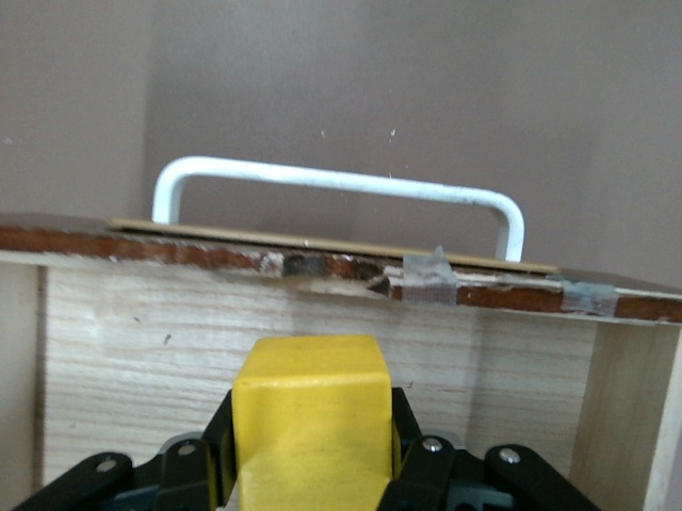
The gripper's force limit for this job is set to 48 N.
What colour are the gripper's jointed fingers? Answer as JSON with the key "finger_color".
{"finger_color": "black"}
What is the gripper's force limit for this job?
The gripper's force limit is 48 N.
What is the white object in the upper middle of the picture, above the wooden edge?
It is a white bar-shaped handle.
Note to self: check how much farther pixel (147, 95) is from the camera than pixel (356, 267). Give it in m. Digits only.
0.142
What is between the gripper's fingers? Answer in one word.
Block
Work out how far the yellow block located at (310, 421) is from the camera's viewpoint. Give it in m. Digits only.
0.127
